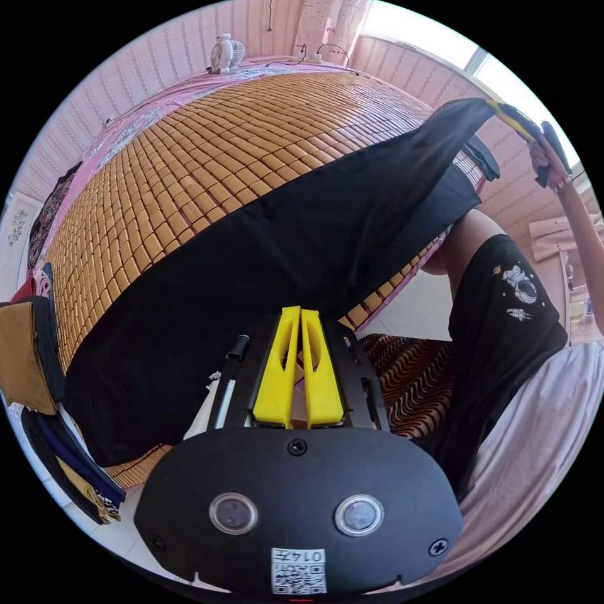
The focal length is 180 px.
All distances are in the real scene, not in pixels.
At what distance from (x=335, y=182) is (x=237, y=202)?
0.15m

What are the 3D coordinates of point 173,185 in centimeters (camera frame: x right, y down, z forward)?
(-23.5, -22.1, 22.1)

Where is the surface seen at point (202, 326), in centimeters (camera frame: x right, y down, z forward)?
(-12.0, 2.2, 19.0)

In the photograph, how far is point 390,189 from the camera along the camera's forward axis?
23.8 cm

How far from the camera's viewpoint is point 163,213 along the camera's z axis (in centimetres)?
21.1

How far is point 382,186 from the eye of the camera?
23.7 cm

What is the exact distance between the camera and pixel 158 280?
0.19 m

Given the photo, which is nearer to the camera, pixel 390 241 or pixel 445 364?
pixel 390 241

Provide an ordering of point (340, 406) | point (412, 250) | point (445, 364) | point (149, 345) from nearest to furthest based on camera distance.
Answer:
1. point (340, 406)
2. point (149, 345)
3. point (412, 250)
4. point (445, 364)

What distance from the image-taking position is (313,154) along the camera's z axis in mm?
244

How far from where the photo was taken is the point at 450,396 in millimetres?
221

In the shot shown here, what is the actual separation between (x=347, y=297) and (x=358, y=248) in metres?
0.07

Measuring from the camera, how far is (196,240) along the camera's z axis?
202mm

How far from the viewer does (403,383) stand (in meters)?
0.34

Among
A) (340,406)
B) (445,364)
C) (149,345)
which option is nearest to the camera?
(340,406)

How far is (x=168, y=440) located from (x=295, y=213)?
0.37m

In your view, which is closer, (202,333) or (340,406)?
(340,406)

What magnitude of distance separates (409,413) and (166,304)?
431 millimetres

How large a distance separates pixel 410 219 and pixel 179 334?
0.37 m

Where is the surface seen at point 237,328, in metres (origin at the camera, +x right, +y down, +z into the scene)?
(-0.076, 0.024, 0.195)

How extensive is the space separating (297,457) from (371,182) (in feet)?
1.11

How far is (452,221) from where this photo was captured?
255 millimetres
